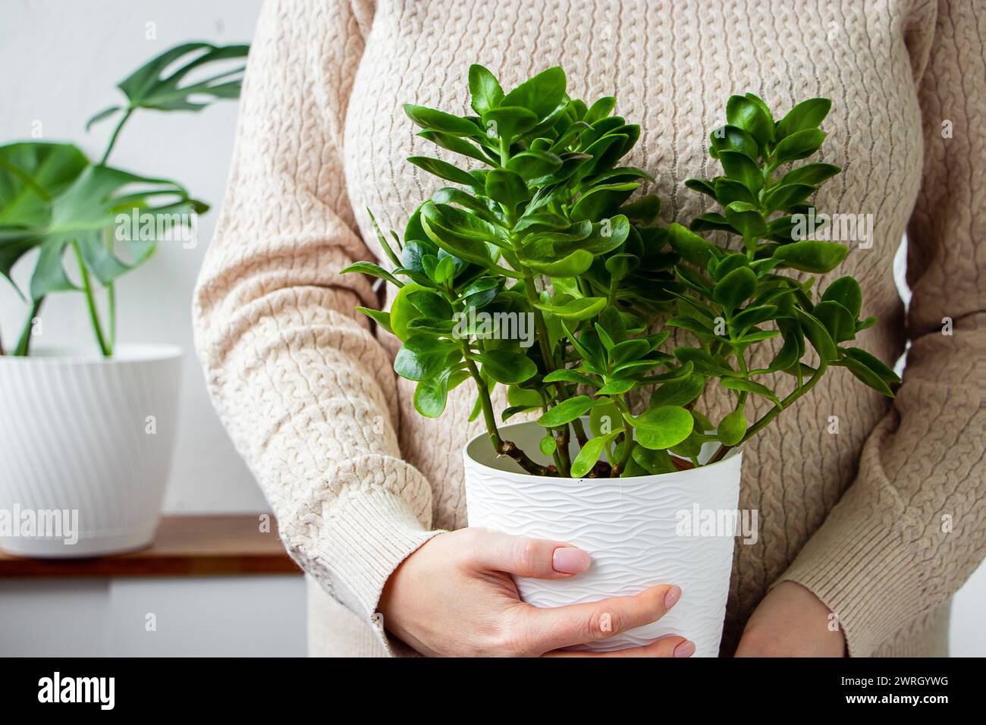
Q1. Guess how far the green houseplant @ (x=612, y=318) is from the lens. (in mm) A rough figure will do. Digits only.
A1. 628

Q2. Guess how far the textured white pot @ (x=615, y=534) is from the lens. (in mm) A rough figure will do. Digits only.
A2. 639

Q3. Guess how far pixel (x=214, y=334) is from the lens. (in mm) A rough figure will do. Digits only.
A3. 903

Q4. Guess how far pixel (x=488, y=479) is from the lens. (in mm) A rough figure will do. Digits only.
A4. 659

Q5. Guess how far pixel (x=454, y=136) is from the lens. (in mm) A rough figure will do. Digits only.
A5. 621

Q6. Guess how far pixel (x=622, y=2) is from the lens. (in mm) A rough figure will do. Digits only.
A6. 851

